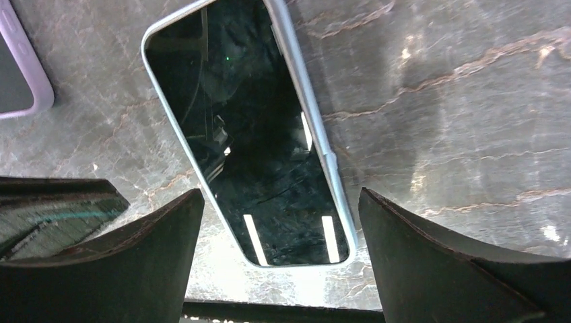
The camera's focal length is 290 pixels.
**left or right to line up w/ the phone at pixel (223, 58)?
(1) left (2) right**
1

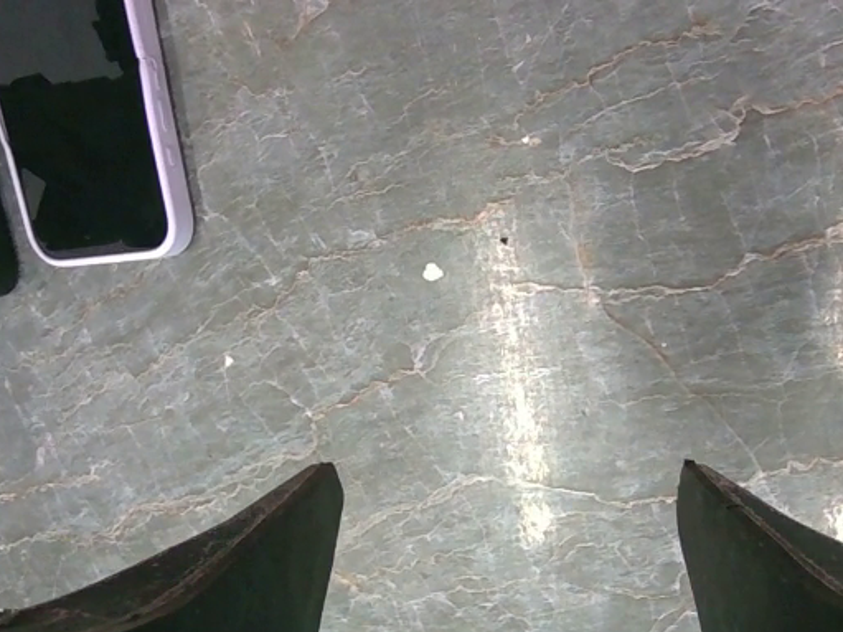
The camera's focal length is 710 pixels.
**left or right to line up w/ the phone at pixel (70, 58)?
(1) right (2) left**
2

